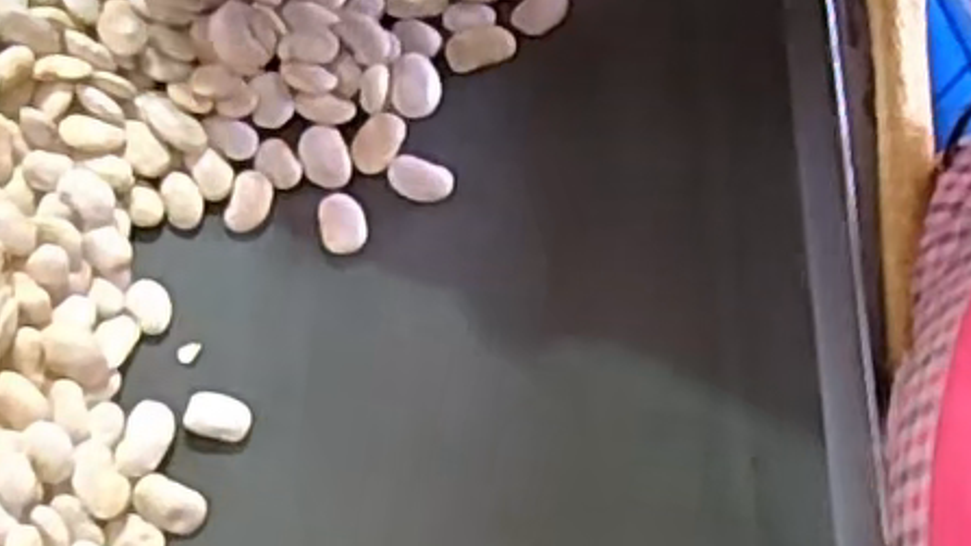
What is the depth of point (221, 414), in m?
0.439
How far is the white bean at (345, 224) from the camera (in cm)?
46.8
